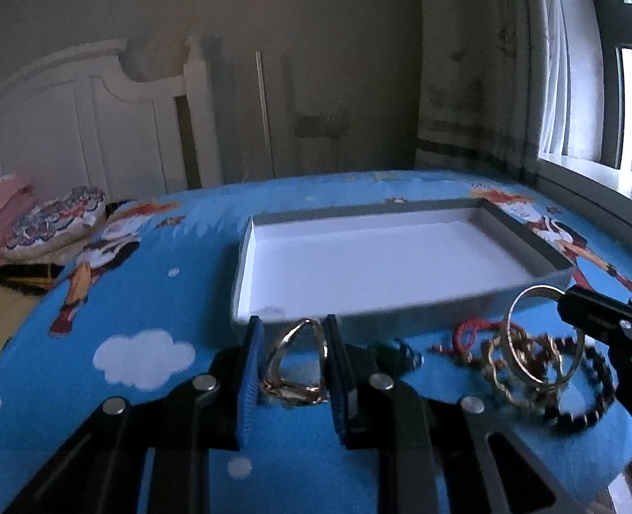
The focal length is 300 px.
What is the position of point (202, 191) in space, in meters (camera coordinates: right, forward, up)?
(-0.204, 0.510, 0.117)

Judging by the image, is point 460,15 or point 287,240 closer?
point 287,240

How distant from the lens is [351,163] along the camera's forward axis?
1030mm

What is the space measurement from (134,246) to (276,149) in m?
0.72

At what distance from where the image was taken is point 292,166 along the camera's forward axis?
3.297 ft

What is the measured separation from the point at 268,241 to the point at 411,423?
11.21 inches

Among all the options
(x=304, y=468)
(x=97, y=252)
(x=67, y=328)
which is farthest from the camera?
(x=97, y=252)

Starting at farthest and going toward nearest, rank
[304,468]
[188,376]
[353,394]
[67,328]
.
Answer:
[67,328], [188,376], [304,468], [353,394]

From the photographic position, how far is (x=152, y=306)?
0.24m

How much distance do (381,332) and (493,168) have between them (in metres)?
0.67

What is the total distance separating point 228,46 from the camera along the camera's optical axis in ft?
2.57

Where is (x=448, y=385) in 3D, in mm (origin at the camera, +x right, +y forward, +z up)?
(83, 164, -80)

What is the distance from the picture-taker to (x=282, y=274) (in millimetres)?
276

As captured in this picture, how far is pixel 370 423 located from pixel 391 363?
118 millimetres

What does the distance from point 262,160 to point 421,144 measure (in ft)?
1.71

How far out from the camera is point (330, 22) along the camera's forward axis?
78.2cm

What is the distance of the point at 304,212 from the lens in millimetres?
330

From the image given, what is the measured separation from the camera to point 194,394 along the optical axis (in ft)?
0.21

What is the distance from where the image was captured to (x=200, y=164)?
3.026 ft

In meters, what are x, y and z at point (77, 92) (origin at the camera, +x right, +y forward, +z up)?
(-0.836, 0.703, 0.587)

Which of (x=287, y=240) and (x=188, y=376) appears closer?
(x=188, y=376)

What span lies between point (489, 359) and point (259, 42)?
3.369 ft

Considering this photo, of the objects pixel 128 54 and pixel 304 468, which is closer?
pixel 304 468
